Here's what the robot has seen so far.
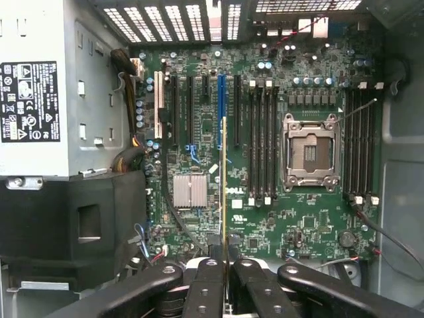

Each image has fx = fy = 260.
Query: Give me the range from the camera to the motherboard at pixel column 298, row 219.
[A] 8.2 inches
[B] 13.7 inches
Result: [B] 13.7 inches
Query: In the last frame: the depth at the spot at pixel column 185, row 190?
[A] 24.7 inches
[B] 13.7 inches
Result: [B] 13.7 inches
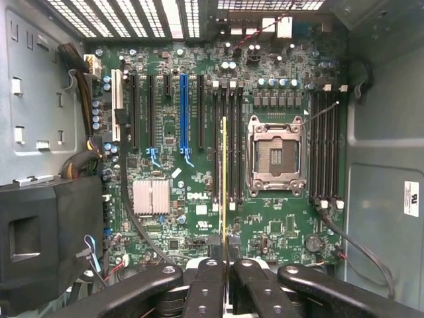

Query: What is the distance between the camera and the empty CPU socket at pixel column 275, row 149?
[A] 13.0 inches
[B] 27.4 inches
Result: [A] 13.0 inches
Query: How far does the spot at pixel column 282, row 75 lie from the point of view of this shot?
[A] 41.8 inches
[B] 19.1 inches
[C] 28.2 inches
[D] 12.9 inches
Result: [D] 12.9 inches
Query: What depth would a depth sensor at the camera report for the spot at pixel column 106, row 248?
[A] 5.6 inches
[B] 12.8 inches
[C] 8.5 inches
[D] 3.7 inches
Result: [B] 12.8 inches
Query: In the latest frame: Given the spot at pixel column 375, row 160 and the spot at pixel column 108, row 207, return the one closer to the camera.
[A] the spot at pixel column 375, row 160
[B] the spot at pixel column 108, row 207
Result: [A] the spot at pixel column 375, row 160
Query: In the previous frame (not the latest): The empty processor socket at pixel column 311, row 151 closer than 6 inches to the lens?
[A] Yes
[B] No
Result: [B] No
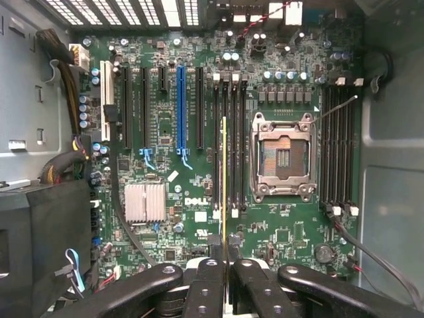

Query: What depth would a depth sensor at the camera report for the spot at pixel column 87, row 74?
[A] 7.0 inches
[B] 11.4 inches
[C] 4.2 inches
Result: [B] 11.4 inches
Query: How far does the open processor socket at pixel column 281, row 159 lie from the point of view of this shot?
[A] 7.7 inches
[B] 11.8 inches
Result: [B] 11.8 inches
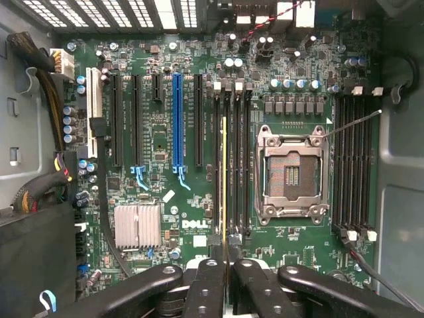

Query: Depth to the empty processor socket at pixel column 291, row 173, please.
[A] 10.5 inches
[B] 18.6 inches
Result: [A] 10.5 inches
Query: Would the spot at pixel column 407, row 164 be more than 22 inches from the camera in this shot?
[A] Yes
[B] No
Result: [B] No
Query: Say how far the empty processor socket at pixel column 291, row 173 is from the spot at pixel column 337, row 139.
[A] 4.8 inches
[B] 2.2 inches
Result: [B] 2.2 inches
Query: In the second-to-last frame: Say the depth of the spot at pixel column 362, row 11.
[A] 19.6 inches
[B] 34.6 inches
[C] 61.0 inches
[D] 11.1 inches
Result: [D] 11.1 inches
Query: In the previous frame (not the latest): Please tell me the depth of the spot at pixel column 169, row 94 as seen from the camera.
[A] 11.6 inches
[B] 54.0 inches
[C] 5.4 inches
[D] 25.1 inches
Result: [A] 11.6 inches
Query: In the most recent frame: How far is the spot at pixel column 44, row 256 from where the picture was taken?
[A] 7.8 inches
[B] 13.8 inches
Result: [A] 7.8 inches
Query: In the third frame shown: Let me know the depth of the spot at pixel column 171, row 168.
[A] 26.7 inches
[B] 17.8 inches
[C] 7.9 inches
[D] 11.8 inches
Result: [D] 11.8 inches
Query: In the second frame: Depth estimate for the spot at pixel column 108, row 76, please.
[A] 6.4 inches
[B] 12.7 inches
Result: [B] 12.7 inches
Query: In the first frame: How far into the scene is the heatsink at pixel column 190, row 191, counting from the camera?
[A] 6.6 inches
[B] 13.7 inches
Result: [B] 13.7 inches
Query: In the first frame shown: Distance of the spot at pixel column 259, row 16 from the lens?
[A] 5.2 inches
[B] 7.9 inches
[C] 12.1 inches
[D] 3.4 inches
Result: [C] 12.1 inches
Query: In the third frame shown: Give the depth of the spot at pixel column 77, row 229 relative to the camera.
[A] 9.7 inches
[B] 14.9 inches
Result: [A] 9.7 inches
